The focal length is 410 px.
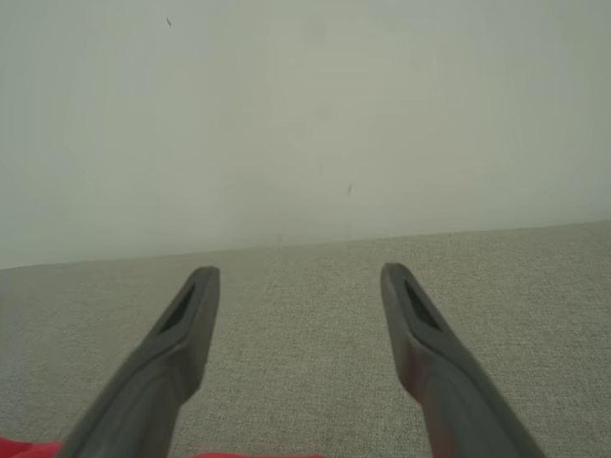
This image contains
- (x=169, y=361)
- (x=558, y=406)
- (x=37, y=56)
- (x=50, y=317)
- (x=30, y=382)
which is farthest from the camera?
(x=37, y=56)

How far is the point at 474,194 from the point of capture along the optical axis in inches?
19.60

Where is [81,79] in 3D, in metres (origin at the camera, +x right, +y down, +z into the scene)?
(-0.303, -0.202, 0.572)

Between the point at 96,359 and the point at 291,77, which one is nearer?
the point at 96,359

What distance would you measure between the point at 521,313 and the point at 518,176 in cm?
26.9

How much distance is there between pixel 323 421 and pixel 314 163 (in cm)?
37.2

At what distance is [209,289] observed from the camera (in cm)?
10.1

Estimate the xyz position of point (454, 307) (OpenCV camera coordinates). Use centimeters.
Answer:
(10.5, 5.5, 27.9)

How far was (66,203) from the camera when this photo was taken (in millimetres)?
678

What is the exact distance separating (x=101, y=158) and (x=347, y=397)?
0.549m

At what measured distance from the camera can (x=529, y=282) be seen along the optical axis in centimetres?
28.7

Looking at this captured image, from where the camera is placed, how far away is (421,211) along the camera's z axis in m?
0.526

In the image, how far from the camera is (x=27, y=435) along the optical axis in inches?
10.21

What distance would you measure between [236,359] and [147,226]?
43.8cm

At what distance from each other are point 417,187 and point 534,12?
0.690 ft

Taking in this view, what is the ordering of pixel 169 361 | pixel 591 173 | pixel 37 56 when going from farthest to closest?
pixel 37 56 > pixel 591 173 > pixel 169 361

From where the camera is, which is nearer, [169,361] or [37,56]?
[169,361]

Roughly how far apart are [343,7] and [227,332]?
1.175 ft

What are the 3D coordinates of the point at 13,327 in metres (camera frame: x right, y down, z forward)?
(-0.289, 0.098, 0.397)

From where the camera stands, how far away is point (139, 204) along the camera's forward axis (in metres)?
0.641

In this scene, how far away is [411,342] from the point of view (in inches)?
3.27

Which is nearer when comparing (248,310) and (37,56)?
(248,310)

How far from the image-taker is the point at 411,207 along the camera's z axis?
20.76 inches
